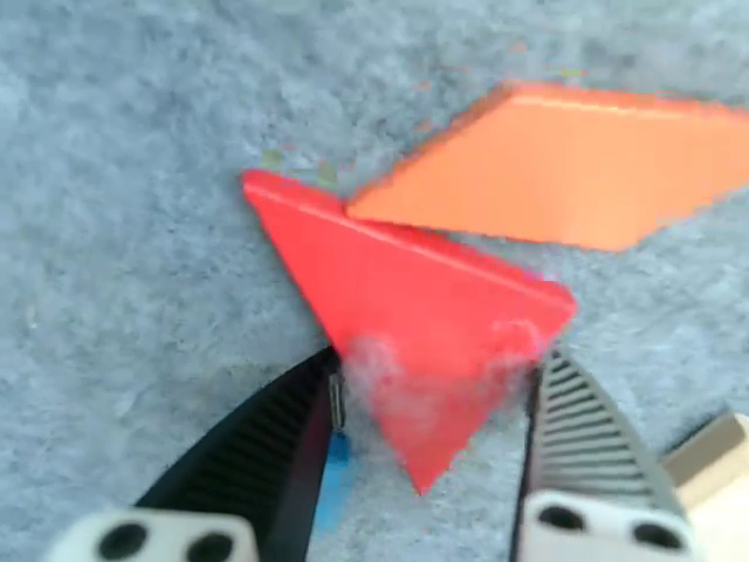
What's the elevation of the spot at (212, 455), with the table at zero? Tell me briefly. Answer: Its height is 3.3 centimeters.
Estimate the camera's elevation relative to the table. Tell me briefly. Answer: The camera is at 9.1 centimeters.
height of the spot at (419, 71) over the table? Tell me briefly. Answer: It's 0.0 centimeters up.
